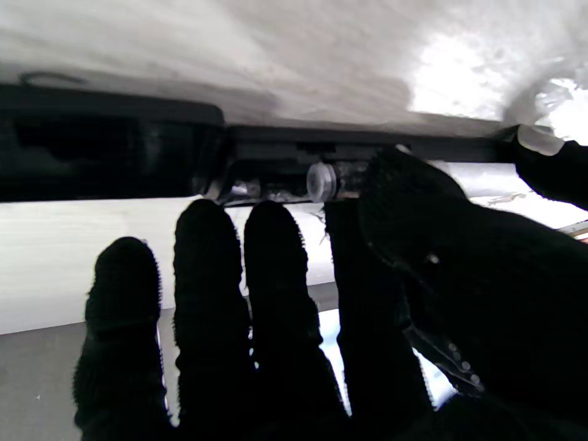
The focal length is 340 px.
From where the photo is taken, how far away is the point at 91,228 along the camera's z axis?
12.9 centimetres

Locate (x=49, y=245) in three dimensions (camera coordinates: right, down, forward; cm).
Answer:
(-9.5, 1.0, 13.5)

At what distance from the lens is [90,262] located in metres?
0.170

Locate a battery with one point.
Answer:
(320, 182)

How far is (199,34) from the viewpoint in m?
0.056

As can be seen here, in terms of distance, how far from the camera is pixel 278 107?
7.9cm

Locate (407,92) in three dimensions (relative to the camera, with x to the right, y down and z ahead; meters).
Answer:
(0.029, -0.033, 0.084)

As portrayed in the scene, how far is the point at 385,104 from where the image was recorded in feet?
0.285

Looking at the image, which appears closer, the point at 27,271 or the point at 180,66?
the point at 180,66

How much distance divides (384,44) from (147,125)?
0.165 feet

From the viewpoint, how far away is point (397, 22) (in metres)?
0.061

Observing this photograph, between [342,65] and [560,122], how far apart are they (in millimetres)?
109

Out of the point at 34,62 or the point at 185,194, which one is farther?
the point at 185,194

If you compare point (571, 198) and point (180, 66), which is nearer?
point (180, 66)

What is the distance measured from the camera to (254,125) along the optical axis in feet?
0.276

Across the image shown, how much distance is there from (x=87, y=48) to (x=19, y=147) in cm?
2.9

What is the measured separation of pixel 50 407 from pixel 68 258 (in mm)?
308

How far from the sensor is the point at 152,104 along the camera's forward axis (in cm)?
6.7
